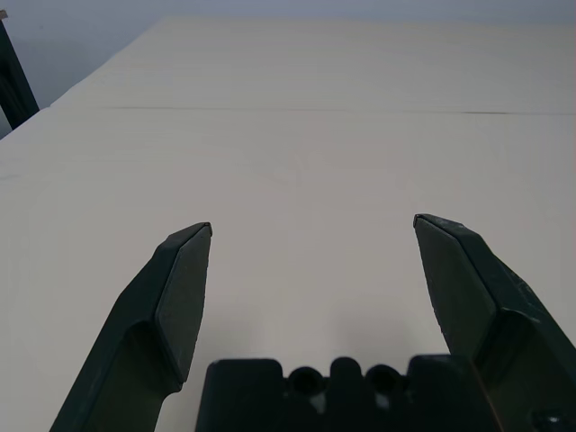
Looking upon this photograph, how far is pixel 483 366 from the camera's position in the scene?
0.267 ft

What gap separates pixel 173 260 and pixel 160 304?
15 mm

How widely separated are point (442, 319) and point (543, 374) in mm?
35

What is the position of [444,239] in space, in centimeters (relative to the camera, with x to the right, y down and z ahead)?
(4.4, 0.6, 10.1)

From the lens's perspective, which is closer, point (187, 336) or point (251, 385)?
point (251, 385)

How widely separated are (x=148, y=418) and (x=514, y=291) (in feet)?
0.286

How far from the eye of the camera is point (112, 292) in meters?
0.206

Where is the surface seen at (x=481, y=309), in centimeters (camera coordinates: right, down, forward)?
(4.4, 2.1, 8.1)

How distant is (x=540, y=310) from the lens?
7.3 cm

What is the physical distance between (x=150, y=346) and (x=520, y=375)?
0.079m

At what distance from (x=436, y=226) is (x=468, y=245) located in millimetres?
16

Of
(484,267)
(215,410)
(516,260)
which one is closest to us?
(215,410)

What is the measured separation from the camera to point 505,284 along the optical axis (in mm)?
80

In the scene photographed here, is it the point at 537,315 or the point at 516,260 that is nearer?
the point at 537,315

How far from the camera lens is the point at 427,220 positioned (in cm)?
11.4

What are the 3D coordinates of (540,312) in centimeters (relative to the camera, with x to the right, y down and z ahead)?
(5.1, 1.9, 7.2)

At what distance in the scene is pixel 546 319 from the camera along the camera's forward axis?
71 millimetres

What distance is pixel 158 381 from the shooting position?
86mm

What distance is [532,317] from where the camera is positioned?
0.072 meters

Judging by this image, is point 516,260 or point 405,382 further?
point 516,260

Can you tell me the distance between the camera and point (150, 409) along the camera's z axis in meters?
0.082

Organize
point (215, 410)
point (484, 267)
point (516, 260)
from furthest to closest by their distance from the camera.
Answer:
1. point (516, 260)
2. point (484, 267)
3. point (215, 410)
